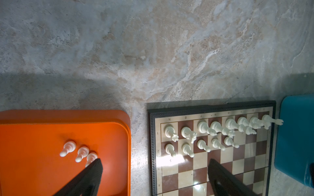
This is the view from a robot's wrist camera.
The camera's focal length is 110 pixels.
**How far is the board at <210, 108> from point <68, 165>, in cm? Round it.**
26 cm

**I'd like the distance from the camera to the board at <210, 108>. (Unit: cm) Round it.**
21 cm

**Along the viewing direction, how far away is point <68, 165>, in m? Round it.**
0.18 m

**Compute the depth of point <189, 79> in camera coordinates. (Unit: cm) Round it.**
21 cm

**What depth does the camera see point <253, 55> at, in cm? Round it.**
23 cm

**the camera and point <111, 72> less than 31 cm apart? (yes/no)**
Yes

